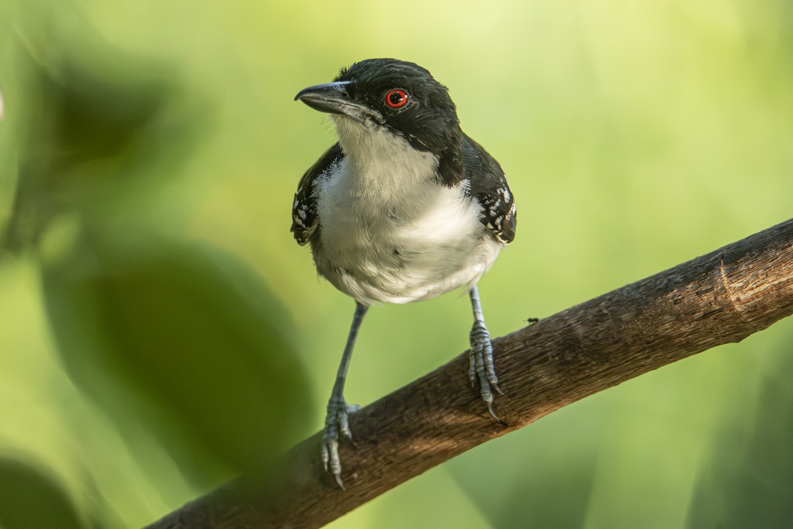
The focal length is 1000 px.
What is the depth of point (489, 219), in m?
0.317
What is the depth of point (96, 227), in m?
0.162
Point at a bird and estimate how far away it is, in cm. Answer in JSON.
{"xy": [399, 211], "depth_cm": 28.9}
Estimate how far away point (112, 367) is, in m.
0.144
